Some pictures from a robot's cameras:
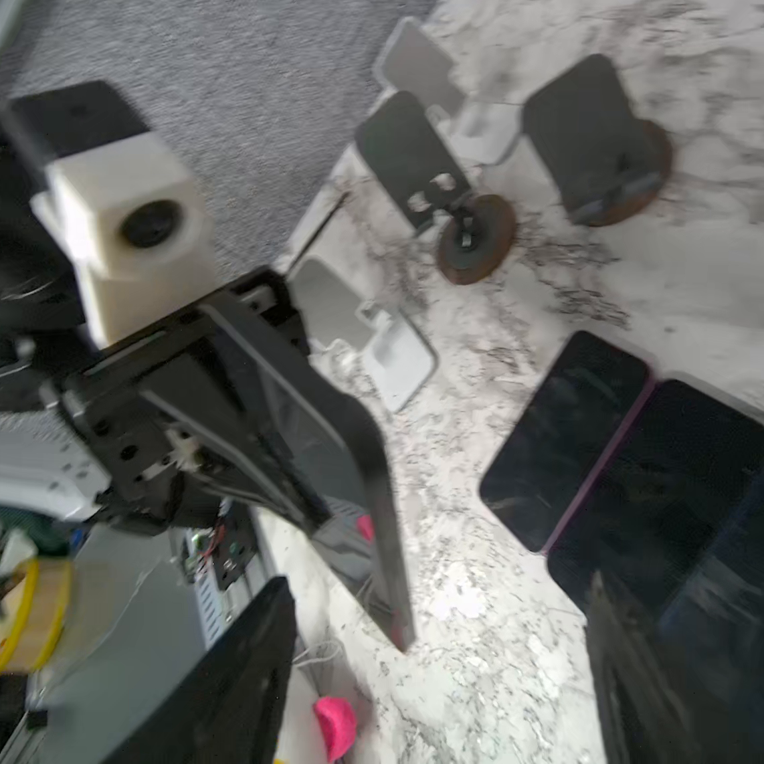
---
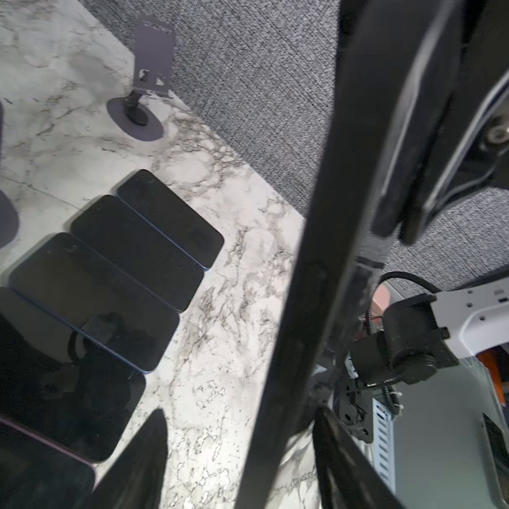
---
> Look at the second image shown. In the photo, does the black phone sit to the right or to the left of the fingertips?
left
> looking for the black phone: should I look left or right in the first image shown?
right
